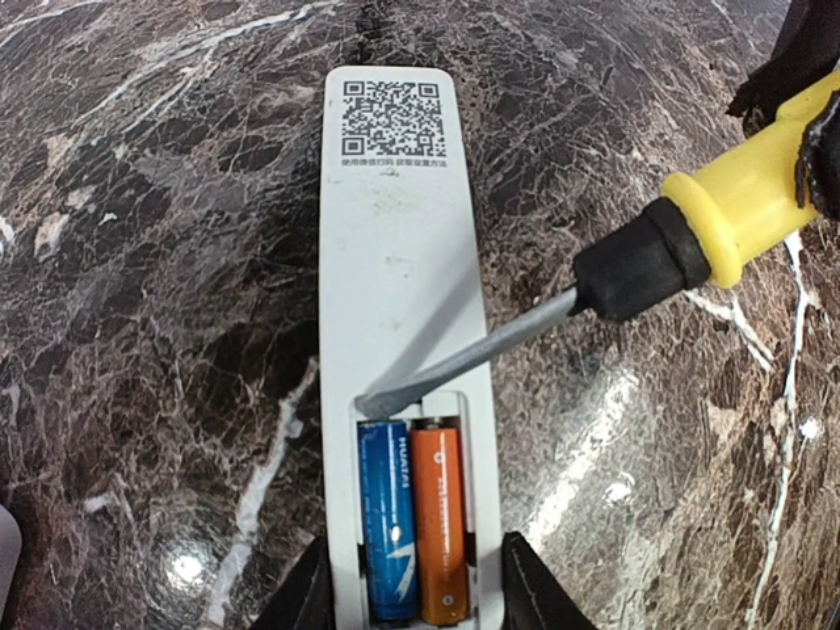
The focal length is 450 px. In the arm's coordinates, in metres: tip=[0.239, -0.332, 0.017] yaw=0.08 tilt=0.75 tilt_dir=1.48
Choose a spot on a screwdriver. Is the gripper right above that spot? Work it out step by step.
Screwdriver: pixel (715, 217)
Where the gripper would land: (419, 555)
Gap right in the picture: about 0.031 m
Gap up in the picture: about 0.050 m
Picture right, in the arm's axes = (cos(yaw), sin(yaw)) = (cos(0.08), sin(0.08)) = (0.997, 0.080)
Picture up, in the arm's axes = (-sin(yaw), cos(yaw)) = (-0.080, 0.997)
Move = gap right * picture right + gap up * picture up = 0.031 * (0.997, 0.080) + 0.050 * (-0.080, 0.997) = (0.027, 0.052) m
Goal = tip + move = (0.239, -0.332) + (0.027, 0.052) = (0.266, -0.280) m
Length of the move = sqrt(0.027^2 + 0.052^2) = 0.059 m
Lined up (within 0.02 m)? 0.059 >= 0.02, so no
